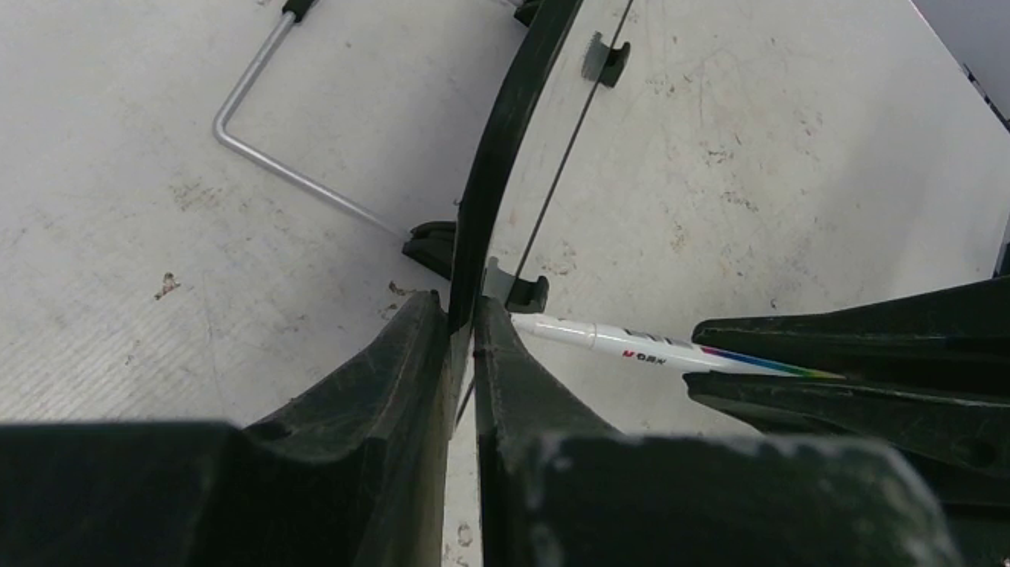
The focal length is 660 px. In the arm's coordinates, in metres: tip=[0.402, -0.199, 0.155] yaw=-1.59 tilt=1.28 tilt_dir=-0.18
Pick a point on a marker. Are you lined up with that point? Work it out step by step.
Marker: at (635, 346)
Going straight down, the gripper lands at: (305, 381)
Offset right in the image ≈ 0.087 m
Offset up in the image ≈ 0.006 m
Image right, in the arm's axes = (cos(yaw), sin(yaw)) = (cos(-1.59), sin(-1.59)) = (-0.019, -1.000)
Image up, in the arm's axes = (-sin(yaw), cos(yaw)) = (1.000, -0.019)
Move = offset right · image right + offset up · image up = 0.087 · (-0.019, -1.000) + 0.006 · (1.000, -0.019) = (0.004, -0.087) m
Target = tip + move = (0.402, -0.199) + (0.004, -0.087) = (0.406, -0.286) m
Distance to move = √(0.004² + (-0.087)²) = 0.087 m
Lined up (within 0.02 m)? 0.087 ≥ 0.02, so no
